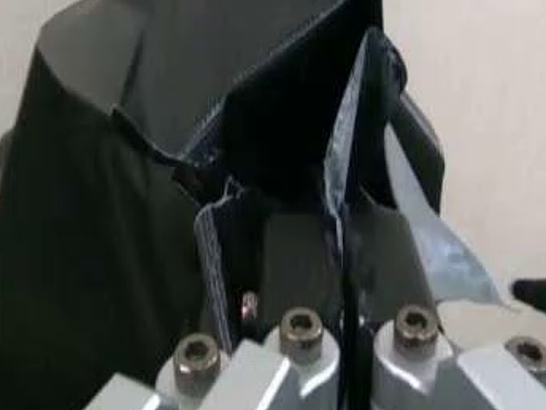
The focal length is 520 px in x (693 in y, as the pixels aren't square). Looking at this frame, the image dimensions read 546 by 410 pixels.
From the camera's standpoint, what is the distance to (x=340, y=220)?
0.12 m

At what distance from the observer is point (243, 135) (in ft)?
0.41

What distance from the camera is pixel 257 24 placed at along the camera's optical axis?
0.12m

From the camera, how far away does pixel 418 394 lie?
8.5cm

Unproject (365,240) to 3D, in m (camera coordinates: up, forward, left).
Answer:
(-0.006, 0.113, -0.021)

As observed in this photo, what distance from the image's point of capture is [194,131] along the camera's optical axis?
120 millimetres

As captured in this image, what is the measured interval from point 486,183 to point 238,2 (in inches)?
16.26

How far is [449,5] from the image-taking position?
402 mm

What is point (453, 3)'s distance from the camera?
1.324 feet

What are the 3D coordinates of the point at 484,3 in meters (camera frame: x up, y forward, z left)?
(0.124, 0.420, -0.175)

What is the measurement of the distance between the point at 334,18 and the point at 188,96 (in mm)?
38

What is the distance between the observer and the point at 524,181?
51.4cm

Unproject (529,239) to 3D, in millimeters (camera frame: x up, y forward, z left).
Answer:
(-27, 546, -274)

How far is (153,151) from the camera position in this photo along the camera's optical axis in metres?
0.12

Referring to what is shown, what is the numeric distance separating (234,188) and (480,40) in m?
0.37

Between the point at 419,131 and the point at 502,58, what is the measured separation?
144 millimetres

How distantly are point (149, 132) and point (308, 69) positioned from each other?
40 millimetres
